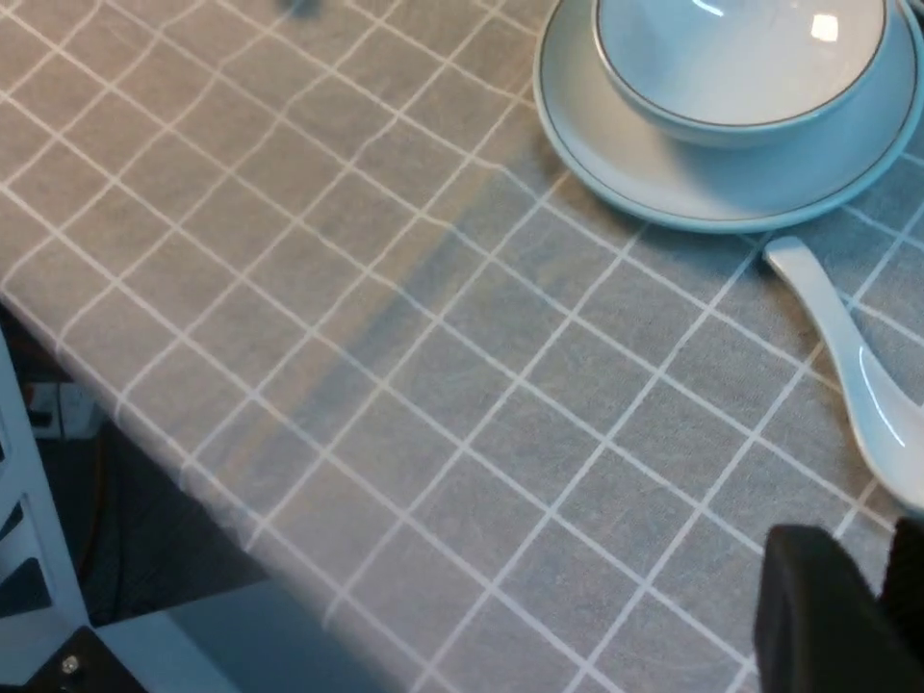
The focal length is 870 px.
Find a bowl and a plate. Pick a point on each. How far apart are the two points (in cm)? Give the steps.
Bowl: at (731, 70), depth ≈ 38.7 cm
Plate: at (697, 189), depth ≈ 40.5 cm
Difference in the image plane ≈ 5.0 cm
Depth difference = 40.5 − 38.7 = 1.8 cm
Total distance = √(difference in the image plane² + depth difference²) = √(5.0² + 1.8²) = 5.3 cm
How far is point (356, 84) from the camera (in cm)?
46.0
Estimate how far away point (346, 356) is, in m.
0.40
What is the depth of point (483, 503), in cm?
37.2
